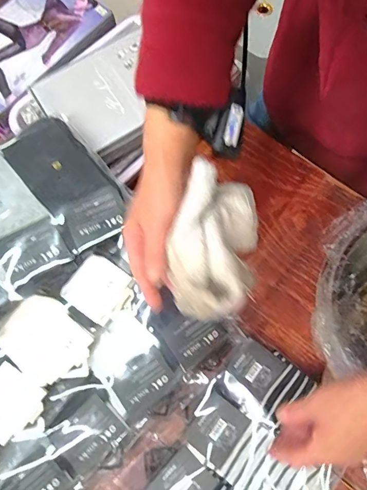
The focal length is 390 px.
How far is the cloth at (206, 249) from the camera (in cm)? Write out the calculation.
Opposite edges: (210, 162), (198, 320)
Physical size ≈ 15.2 cm
Apparent size = √((210 − 198)² + (320 − 162)²) = 158 px
Depth = focal length × physical size ÷ apparent size = 390 × 15.2 ÷ 158 = 37.5 cm
